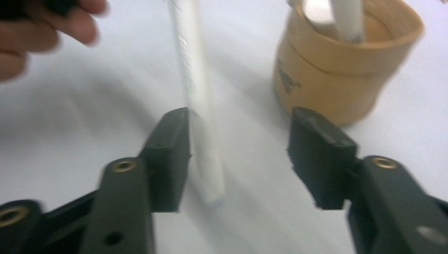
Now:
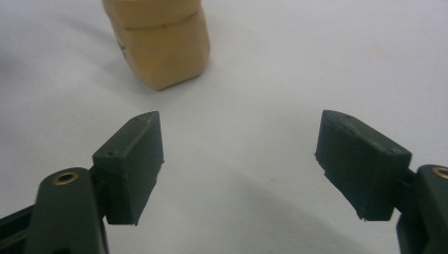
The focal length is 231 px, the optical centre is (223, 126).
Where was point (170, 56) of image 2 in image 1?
[349, 104]
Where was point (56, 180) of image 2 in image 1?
on the gripper
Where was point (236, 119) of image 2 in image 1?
hidden
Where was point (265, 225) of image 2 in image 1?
out of view
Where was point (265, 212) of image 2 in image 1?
out of view
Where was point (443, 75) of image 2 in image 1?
out of view
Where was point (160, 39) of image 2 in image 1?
[352, 87]
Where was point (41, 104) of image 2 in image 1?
hidden
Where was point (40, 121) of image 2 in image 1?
hidden
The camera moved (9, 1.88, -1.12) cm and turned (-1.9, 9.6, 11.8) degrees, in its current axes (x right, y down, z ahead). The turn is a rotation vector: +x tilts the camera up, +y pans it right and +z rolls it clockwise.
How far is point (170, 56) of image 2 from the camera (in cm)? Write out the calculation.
In image 1: (349, 104)
Lens distortion: small
Corrected for the turn = (349, 104) rotated by (1.9, -9.6, -11.8) degrees = (296, 78)
Shift in x = 296 - 170 = 126 px
Pixels from centre = 296 - 223 = 73 px
Depth = (focal length * move right - pixels from centre * move ahead) / shift = (231 * 9 - 73 * (-1.12)) / 126 = (2079 - (-81.76)) / 126 = 2160.76 / 126 = 17.1 cm
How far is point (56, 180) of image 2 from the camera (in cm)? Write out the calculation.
In image 1: it moves with the camera, so can't triangulate
Depth by eye: about 6.5 cm
